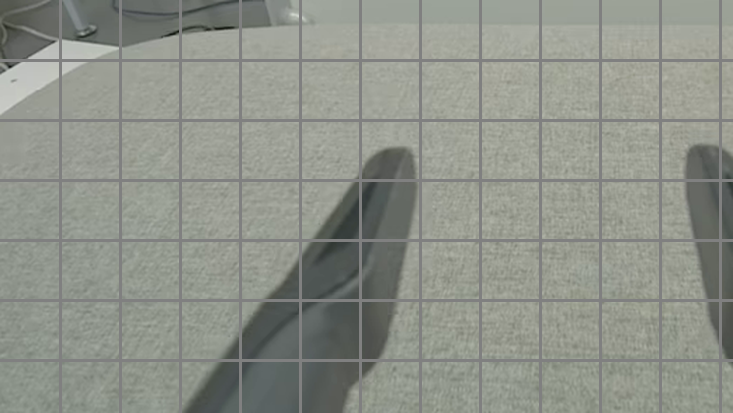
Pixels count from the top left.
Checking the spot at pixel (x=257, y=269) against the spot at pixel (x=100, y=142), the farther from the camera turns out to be the spot at pixel (x=100, y=142).
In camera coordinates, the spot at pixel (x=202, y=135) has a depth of 0.350 m.
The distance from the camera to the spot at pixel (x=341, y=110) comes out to 0.342 m.
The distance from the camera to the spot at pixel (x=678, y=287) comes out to 0.217 m.
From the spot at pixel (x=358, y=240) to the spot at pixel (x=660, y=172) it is 0.210 m.
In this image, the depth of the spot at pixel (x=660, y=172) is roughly 0.260 m.
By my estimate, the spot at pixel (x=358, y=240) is 0.088 m from the camera.
